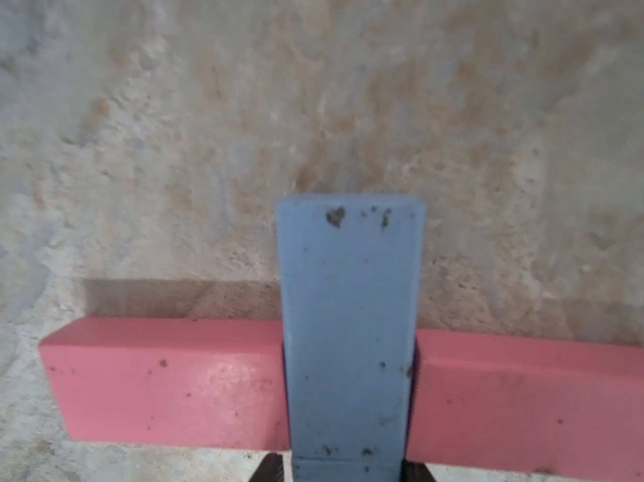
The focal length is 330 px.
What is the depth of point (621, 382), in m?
0.071
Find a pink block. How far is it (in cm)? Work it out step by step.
Location: (570, 409)
Opposite edges: (549, 473), (562, 341)
Span in the image = √((562 - 549)² + (473 - 341)²) = 133 px
Physical span ≈ 3.0 cm
Distance = focal length · physical span / span in the image = 330 · 3.0 / 133 = 7.4 cm
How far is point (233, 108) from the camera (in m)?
0.071
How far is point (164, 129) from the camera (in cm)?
7.4
